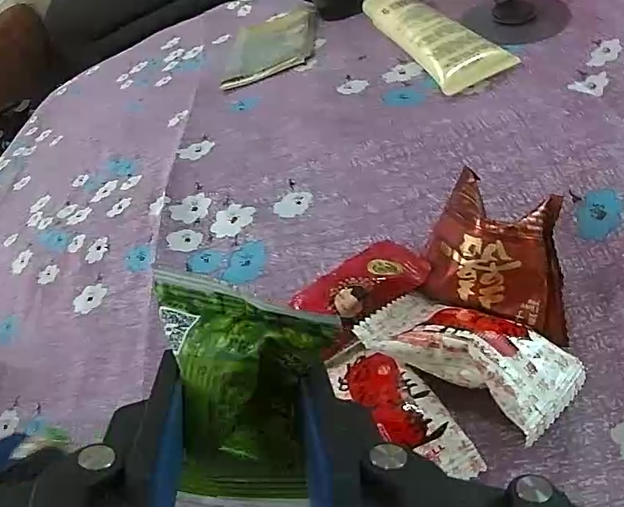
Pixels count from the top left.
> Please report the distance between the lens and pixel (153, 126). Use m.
0.40 m.
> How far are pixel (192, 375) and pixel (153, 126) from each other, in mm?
344 mm.
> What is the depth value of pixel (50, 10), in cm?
140 cm.
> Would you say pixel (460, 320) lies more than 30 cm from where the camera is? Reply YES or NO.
NO.
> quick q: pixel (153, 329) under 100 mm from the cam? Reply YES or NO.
NO.
